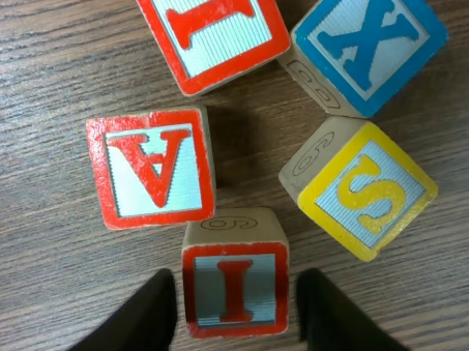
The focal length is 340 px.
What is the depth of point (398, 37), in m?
0.08
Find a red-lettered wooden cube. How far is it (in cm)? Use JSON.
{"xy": [214, 21], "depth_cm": 8.0}
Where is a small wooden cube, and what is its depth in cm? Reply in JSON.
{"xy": [235, 253], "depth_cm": 9.0}
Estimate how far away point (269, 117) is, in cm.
11.6
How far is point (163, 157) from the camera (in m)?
0.09
